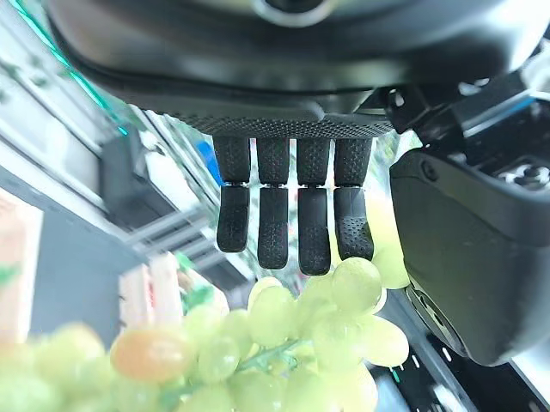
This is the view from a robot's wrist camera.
Say whether the spot at pixel <113, 276> is located less than 16 inches from the camera that shot this. (yes/no) -> no
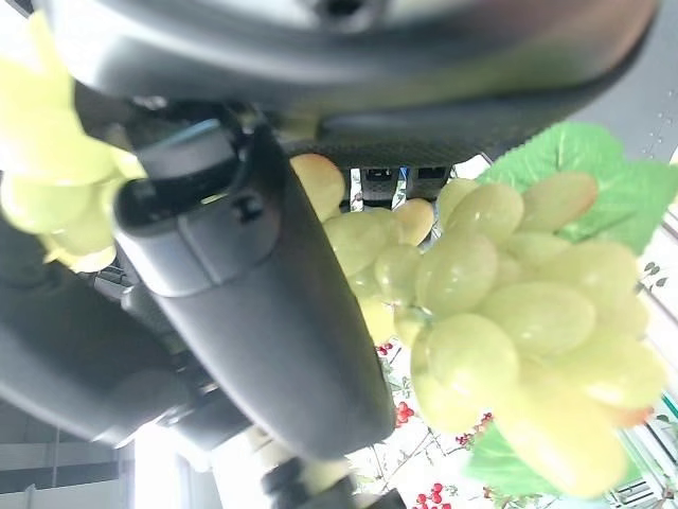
Say whether the spot at pixel <357, 306> is located less than 6 inches from the camera that shot this. (yes/no) -> yes
